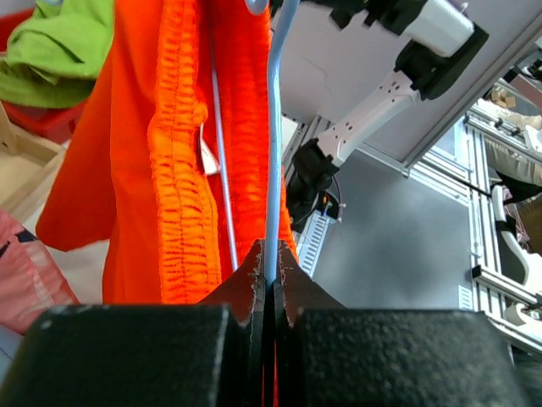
| farther from camera (the spot at (434,176) vs the spot at (372,54)) | spot at (434,176) |
| farther from viewpoint the spot at (396,268) vs the spot at (524,170) | spot at (524,170) |
| the spot at (33,222) depth (from camera) (centimeters) | 54 |
